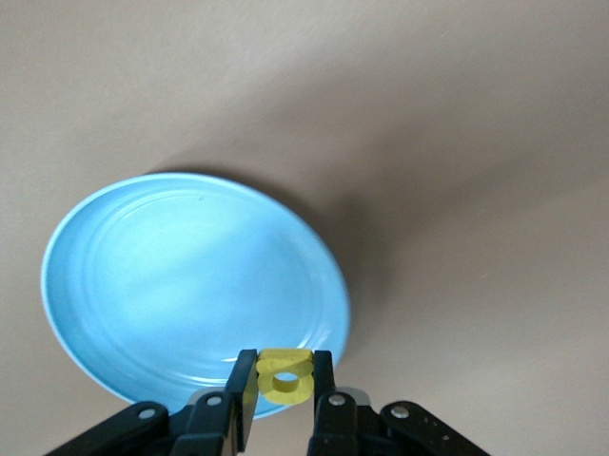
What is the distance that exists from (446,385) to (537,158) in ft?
0.612

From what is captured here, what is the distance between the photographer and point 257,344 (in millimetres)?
274

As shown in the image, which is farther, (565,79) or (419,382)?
(419,382)

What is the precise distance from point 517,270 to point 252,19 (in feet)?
0.755

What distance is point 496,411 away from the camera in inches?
12.10

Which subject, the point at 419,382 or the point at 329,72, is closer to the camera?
the point at 329,72

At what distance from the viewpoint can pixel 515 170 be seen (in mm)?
225

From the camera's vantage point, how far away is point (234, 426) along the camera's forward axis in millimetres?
118

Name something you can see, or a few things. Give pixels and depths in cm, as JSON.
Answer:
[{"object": "blue plate", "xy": [172, 285], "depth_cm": 25.6}]

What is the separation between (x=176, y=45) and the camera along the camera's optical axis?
0.658 feet

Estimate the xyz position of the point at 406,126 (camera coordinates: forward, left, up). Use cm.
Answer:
(21.6, -5.8, 6.2)

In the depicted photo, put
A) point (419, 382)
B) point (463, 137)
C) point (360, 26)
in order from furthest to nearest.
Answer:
point (419, 382)
point (463, 137)
point (360, 26)

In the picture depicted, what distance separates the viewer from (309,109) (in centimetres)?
21.2

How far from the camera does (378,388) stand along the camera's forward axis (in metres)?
0.298

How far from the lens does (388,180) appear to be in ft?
0.751

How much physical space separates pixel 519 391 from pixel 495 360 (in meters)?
0.042

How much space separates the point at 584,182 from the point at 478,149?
0.072 meters

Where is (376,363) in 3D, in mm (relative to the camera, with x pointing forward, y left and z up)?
(288, -54, -103)
